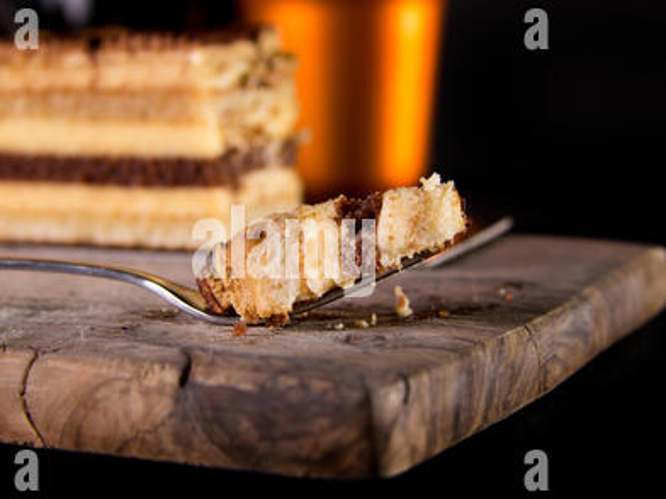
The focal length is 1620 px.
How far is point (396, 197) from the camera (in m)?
0.285
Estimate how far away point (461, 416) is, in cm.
26.8
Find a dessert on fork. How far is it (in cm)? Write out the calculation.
Position in the image: (327, 250)
Endpoints: (201, 291), (459, 202)
Span in the image = √((459 − 201)² + (291 − 202)²) = 273 px
Actual span ≈ 4.8 cm
Depth = focal length × actual span / span in the image = 1620 × 4.8 / 273 = 28.5 cm
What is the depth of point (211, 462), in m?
0.263
